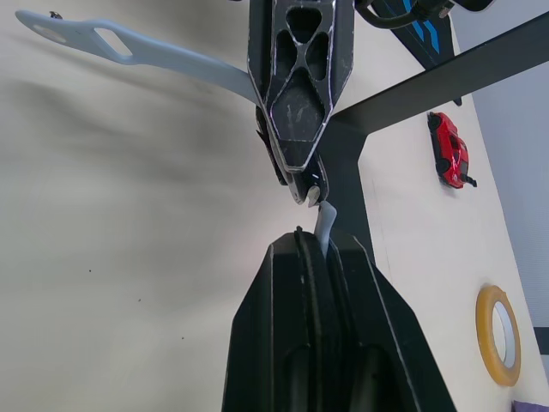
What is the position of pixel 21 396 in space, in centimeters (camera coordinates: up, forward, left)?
(-6.4, 11.0, 8.5)

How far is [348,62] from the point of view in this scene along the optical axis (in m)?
0.089

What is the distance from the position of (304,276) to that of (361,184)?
8.98 inches

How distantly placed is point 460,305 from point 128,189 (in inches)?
14.33

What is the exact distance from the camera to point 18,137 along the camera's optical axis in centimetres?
12.7

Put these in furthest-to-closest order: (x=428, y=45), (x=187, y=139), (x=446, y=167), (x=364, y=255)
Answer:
(x=428, y=45), (x=446, y=167), (x=187, y=139), (x=364, y=255)

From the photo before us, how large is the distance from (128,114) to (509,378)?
491 millimetres

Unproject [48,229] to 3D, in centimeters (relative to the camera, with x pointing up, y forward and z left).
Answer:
(-1.0, 12.6, 8.6)

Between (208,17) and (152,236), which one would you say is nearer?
(152,236)

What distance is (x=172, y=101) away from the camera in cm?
17.7

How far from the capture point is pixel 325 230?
8.0cm

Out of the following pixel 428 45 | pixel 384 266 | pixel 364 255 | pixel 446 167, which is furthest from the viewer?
pixel 428 45

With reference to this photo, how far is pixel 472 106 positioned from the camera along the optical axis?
1.981 ft

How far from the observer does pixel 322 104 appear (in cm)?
8.7

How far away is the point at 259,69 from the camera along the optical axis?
88mm

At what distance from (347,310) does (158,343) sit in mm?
110

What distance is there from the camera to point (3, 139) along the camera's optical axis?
12.3 cm

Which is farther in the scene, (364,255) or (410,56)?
(410,56)

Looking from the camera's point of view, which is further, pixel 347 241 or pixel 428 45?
pixel 428 45

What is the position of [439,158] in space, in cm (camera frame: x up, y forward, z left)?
(5.7, 41.6, -20.5)

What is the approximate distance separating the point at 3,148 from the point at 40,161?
12 mm

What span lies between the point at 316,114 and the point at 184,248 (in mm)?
102

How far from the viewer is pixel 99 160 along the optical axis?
0.145m
